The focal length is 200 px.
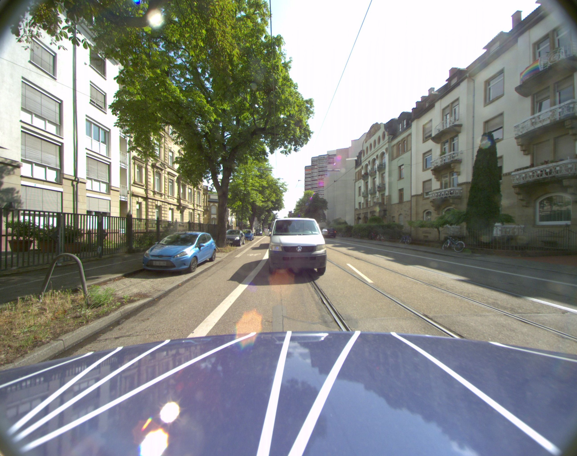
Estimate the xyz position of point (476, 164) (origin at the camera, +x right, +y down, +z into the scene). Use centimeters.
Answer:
(1191, -418, 1289)

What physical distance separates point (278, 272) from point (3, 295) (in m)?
6.43

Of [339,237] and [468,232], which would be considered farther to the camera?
[339,237]

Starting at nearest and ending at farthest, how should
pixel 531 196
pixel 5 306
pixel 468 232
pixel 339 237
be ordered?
pixel 5 306
pixel 468 232
pixel 531 196
pixel 339 237

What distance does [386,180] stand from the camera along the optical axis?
1295 inches

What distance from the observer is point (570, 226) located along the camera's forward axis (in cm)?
1223

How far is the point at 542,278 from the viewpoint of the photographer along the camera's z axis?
7.07 metres

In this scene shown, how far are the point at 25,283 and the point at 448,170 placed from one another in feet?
96.4

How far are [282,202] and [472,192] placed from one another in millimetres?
48096

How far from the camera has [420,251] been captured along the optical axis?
14.3m

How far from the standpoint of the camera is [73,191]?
13.8m

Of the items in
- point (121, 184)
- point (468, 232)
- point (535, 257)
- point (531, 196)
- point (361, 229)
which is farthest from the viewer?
point (361, 229)

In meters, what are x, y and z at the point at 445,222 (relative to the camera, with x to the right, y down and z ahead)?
(11.67, -0.58, 15.22)

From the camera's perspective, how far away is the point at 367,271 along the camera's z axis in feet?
25.4

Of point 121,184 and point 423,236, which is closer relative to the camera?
point 121,184

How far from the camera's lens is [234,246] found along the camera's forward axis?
17263mm

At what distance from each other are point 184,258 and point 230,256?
18.1 feet

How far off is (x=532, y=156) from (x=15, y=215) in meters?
27.0

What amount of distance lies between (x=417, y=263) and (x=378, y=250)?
18.4 ft

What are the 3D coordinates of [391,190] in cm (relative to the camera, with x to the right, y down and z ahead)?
(1596, -621, 3185)

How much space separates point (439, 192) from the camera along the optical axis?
20859 millimetres

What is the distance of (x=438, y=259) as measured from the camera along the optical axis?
1121 cm

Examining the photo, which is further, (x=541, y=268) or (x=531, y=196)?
(x=531, y=196)
